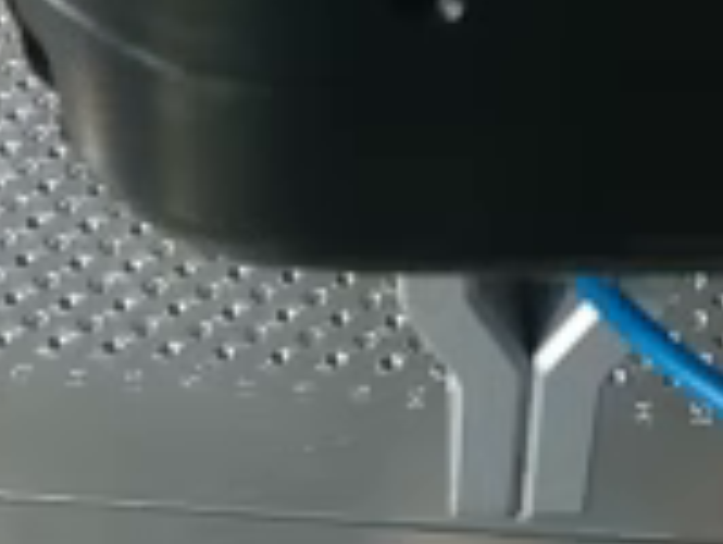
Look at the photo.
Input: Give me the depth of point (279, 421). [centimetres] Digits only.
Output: 56.7
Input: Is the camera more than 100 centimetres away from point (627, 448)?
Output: No.
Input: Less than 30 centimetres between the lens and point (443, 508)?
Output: No.
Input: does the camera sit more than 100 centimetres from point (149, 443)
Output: No.
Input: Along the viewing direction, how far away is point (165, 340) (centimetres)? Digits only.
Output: 59.4
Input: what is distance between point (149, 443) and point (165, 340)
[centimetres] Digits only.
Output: 4.8
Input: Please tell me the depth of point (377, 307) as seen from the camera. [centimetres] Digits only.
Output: 60.5
